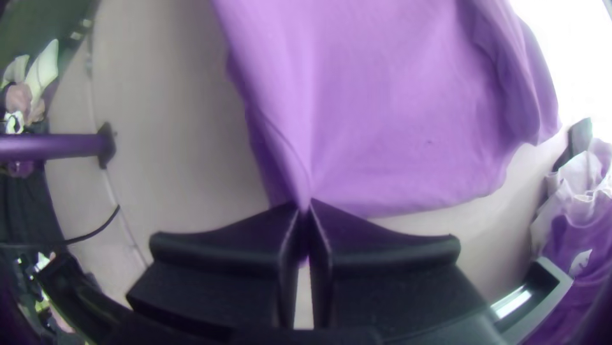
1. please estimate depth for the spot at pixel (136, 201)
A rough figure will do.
It's 194 millimetres away.
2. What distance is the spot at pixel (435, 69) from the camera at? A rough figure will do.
It's about 158 millimetres away.
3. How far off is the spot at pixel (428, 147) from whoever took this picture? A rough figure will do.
The spot at pixel (428, 147) sits about 159 millimetres away.
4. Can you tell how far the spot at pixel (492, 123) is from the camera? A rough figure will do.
Roughly 153 millimetres from the viewpoint.
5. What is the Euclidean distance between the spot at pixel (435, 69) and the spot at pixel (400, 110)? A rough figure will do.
55 millimetres or so.
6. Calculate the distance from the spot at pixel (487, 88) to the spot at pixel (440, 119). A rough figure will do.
About 72 millimetres, straight-line.
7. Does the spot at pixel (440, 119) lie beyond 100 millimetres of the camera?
Yes
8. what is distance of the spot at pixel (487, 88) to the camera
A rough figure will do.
Estimated at 154 millimetres.
